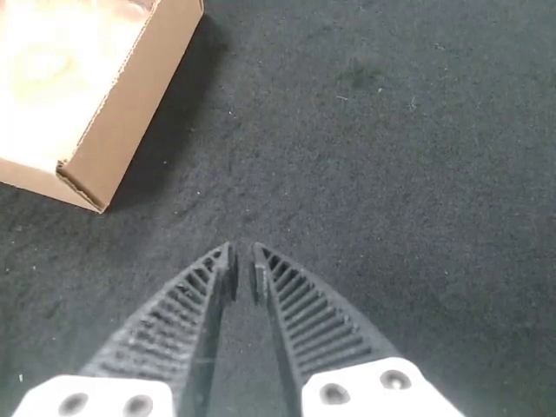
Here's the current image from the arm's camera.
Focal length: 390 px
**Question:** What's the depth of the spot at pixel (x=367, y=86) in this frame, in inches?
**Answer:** It's 9.6 in away.

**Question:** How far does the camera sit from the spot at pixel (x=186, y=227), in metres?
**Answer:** 0.214 m.

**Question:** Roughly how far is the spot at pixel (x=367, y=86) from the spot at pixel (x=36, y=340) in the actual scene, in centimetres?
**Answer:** 22.9 cm

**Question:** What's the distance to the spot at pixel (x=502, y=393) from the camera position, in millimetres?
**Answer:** 180 mm or so.

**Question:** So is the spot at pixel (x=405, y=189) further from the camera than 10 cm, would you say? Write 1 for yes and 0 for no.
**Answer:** 1

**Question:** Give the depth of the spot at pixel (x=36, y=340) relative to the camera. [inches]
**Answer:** Looks like 7.6 in.

